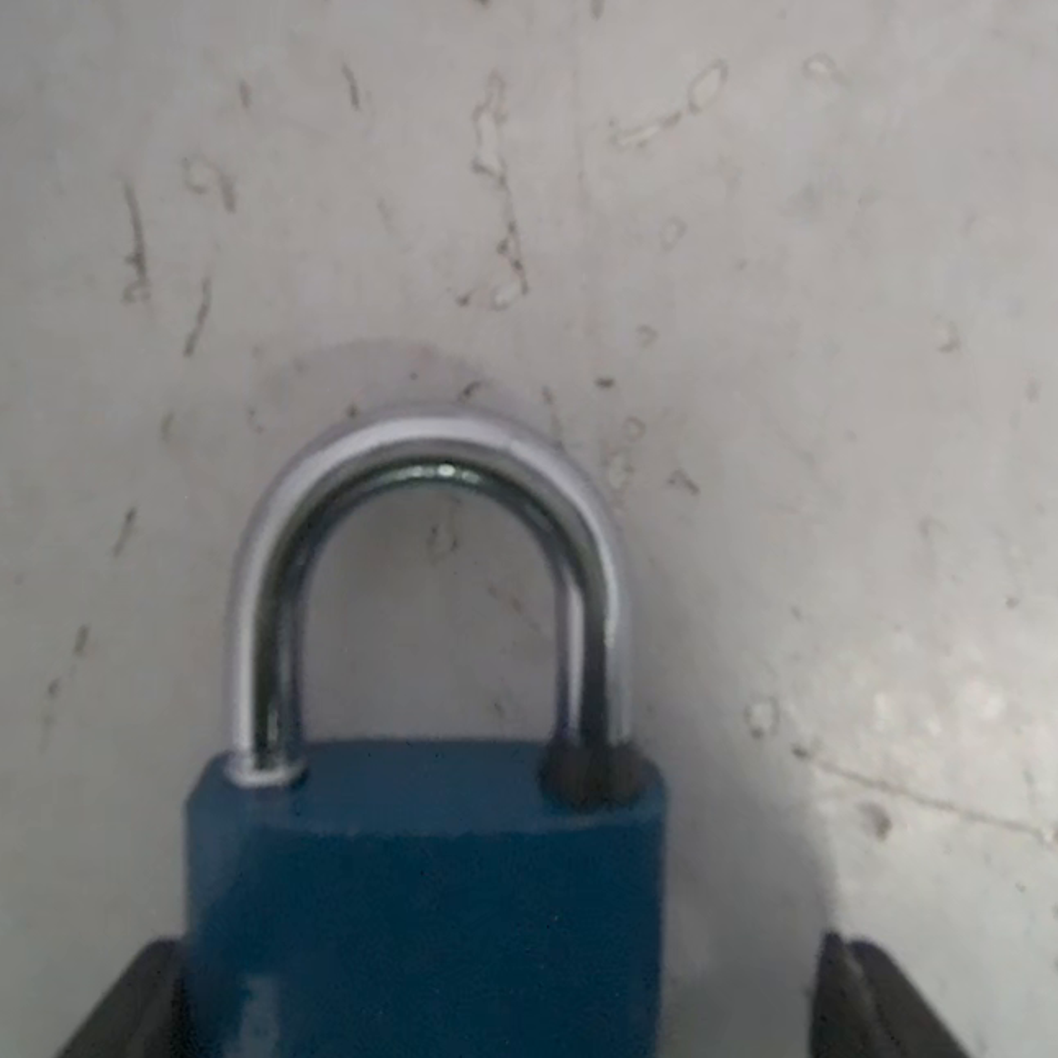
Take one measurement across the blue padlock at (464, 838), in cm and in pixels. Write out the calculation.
Actual size ≈ 3.5 cm
Edge pixels: (187, 833), (663, 842)
Apparent size = sqrt((663 - 187)^2 + (842 - 833)^2) = 476 px
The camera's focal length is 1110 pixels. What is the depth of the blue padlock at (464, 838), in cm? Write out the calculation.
Depth = focal length * actual size / apparent size = 1110 * 3.5 / 476 = 8.2 cm
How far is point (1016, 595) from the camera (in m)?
0.095
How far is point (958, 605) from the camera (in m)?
0.095
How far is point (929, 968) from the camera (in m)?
0.099
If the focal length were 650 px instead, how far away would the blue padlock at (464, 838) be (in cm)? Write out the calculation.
Depth = focal length * actual size / apparent size = 650 * 3.5 / 476 = 4.8 cm
